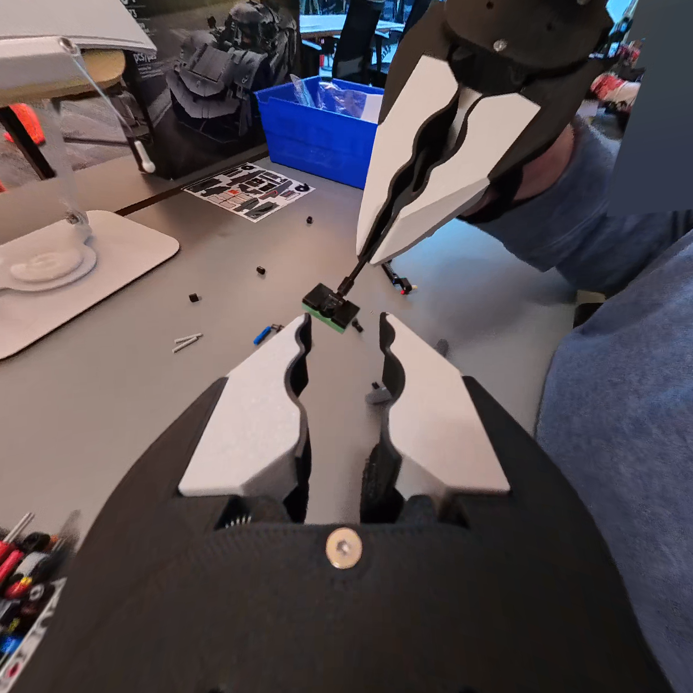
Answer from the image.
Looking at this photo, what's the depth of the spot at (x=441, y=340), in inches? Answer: About 11.8 in from the camera.
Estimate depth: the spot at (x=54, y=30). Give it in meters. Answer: About 0.241 m from the camera.
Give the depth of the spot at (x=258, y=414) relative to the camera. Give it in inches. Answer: Roughly 3.1 in from the viewpoint.
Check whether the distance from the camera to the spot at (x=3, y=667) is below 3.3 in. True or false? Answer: false
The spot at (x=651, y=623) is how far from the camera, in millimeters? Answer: Depth: 125 mm.
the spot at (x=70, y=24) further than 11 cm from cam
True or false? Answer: true
